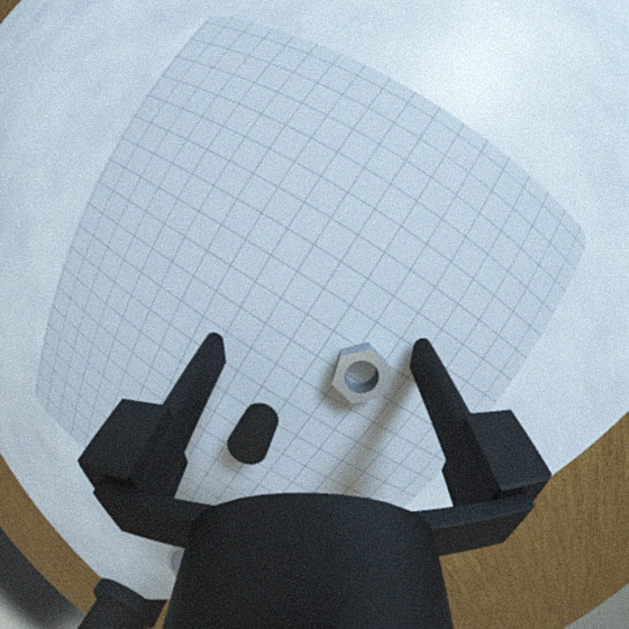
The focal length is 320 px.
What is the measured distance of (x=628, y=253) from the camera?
0.139 meters

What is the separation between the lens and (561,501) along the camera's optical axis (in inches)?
44.44

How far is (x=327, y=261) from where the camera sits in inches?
6.10

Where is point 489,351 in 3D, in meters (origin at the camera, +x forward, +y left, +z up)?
(0.156, -0.096, -0.020)

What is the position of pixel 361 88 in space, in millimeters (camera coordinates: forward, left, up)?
(138, -25, 121)

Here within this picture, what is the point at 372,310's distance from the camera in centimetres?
15.7

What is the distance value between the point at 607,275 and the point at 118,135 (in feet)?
1.081

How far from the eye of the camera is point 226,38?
137 millimetres

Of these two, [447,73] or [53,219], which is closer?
[447,73]

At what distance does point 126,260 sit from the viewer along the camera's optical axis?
16.3 centimetres

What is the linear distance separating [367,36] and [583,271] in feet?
0.631

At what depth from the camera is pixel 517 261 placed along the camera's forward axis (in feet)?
0.482

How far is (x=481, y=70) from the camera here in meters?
0.131

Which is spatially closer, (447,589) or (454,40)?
(454,40)

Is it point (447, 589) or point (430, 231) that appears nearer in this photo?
point (430, 231)

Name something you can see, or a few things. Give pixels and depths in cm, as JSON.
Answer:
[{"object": "nut", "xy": [367, 386], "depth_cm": 15.6}, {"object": "cap", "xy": [253, 434], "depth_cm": 13.8}]

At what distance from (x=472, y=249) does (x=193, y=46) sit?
0.207 metres

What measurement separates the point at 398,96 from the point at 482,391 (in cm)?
17.0
